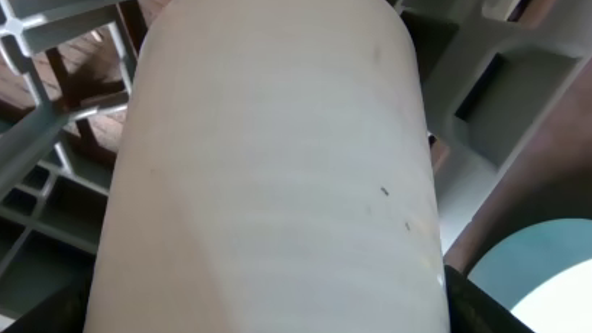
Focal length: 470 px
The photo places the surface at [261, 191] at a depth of 0.072 m.
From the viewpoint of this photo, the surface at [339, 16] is 0.090 m away.
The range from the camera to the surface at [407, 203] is 0.083 m.
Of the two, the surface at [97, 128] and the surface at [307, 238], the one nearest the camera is the surface at [307, 238].
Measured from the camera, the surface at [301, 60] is 0.083 m away.
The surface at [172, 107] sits 0.081 m from the camera.
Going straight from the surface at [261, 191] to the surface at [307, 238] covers 0.010 m.
